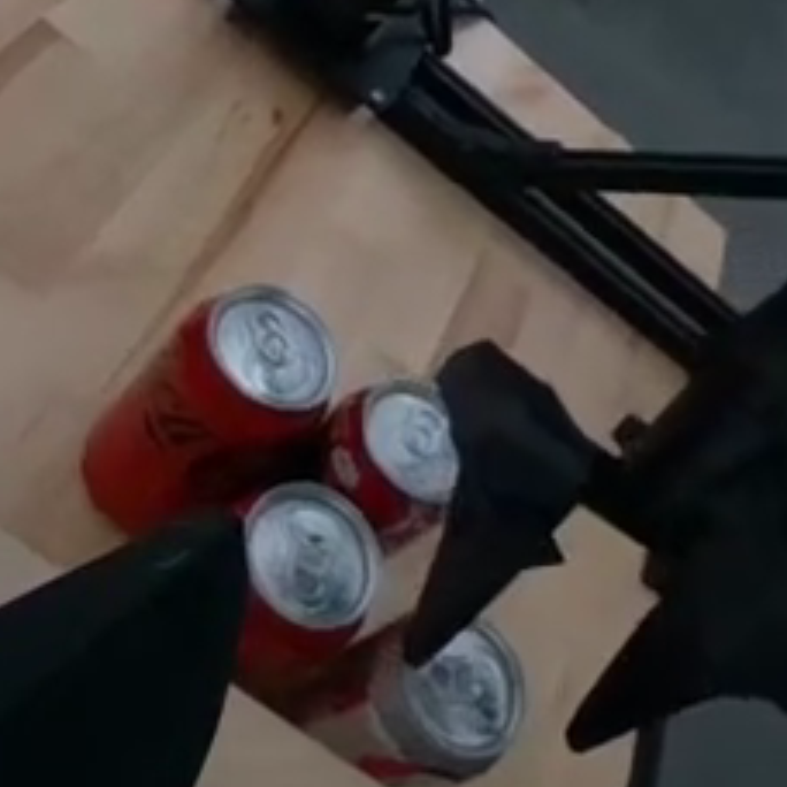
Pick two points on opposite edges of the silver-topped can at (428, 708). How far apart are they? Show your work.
True size ≈ 6.2 cm
Opposite edges: (363, 643), (488, 767)
Size in pixels = √((488 − 363)² + (767 − 643)²) = 176 px
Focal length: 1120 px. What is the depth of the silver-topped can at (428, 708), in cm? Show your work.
Distance = focal length × true size ÷ size in pixels = 1120 × 6.2 ÷ 176 = 39.5 cm
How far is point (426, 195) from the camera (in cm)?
72.2
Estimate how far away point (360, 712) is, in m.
0.391
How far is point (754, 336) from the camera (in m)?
0.351
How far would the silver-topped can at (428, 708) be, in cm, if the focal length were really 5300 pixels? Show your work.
Distance = focal length × true size ÷ size in pixels = 5300 × 6.2 ÷ 176 = 186.7 cm
